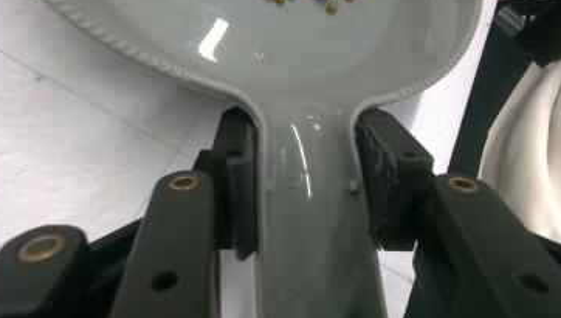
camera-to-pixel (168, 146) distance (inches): 4.6
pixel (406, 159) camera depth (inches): 3.0
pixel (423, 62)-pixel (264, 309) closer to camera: pixel (264, 309)
